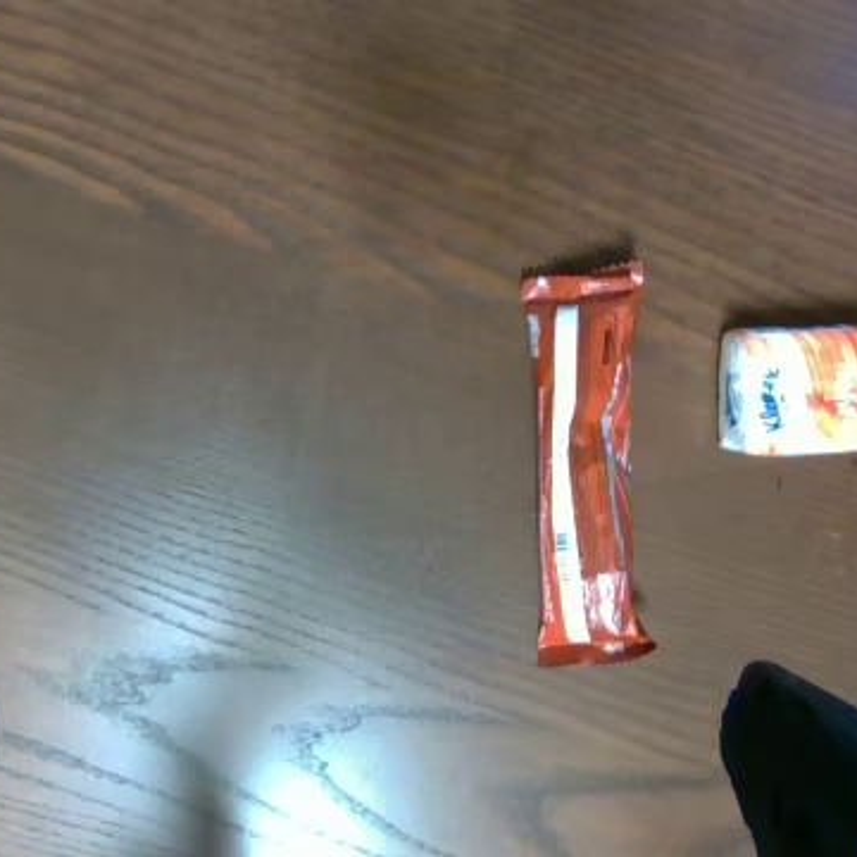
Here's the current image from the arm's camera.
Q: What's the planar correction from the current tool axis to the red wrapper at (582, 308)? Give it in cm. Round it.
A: 10 centimeters right; 3 centimeters down.
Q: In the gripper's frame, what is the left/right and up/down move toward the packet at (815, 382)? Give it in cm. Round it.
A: 20 centimeters right; 5 centimeters down.
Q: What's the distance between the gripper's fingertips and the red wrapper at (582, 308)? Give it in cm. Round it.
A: 28 centimeters.
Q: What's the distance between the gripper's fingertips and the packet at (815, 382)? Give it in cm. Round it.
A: 31 centimeters.
